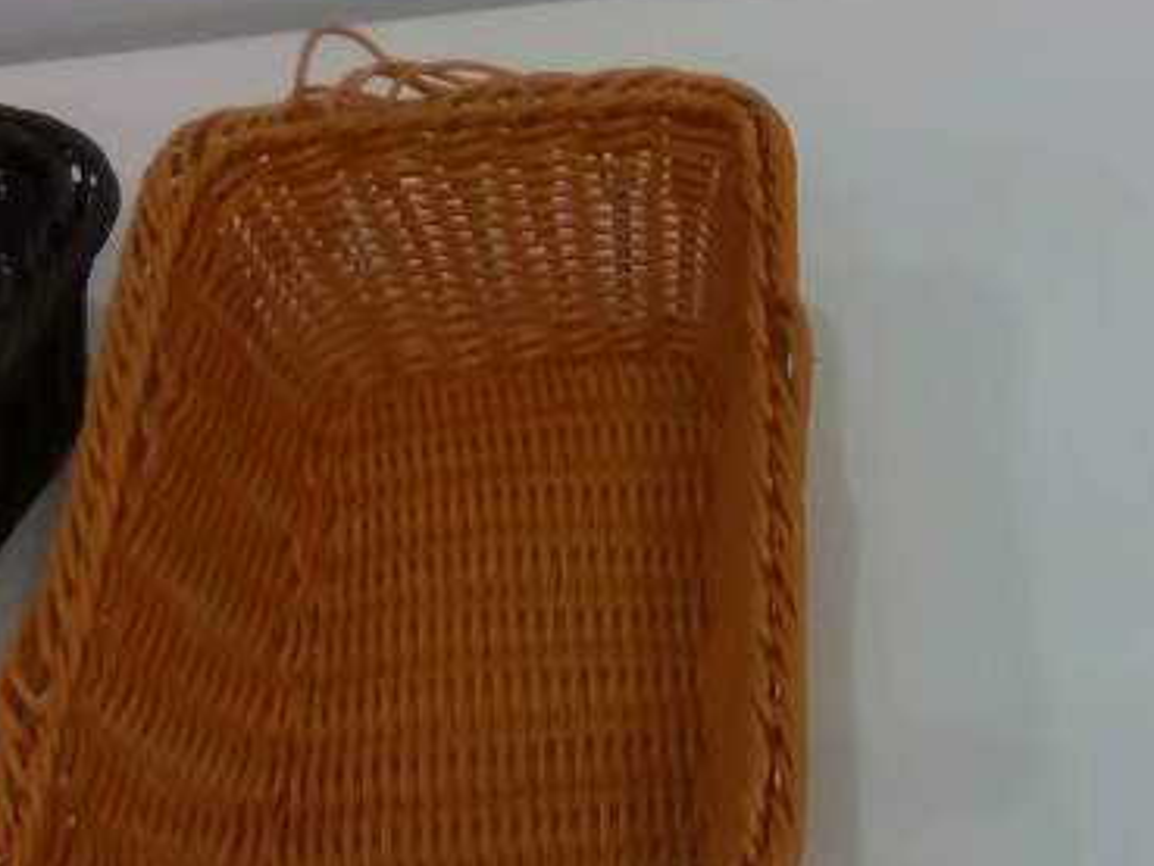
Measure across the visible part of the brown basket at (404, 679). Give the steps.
Actual span ≈ 20.2 cm
Edge pixels: (69, 511), (801, 567)
Span in the image = √((801 − 69)² + (567 − 511)²) = 734 px
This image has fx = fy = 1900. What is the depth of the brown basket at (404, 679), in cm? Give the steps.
Distance from the camera = focal length × actual span / span in the image = 1900 × 20.2 / 734 = 52.3 cm
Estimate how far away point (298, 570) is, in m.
0.586
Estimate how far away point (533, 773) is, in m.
0.546
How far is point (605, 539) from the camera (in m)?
0.591
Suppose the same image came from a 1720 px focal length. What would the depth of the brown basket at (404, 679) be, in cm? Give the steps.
Distance from the camera = focal length × actual span / span in the image = 1720 × 20.2 / 734 = 47.3 cm
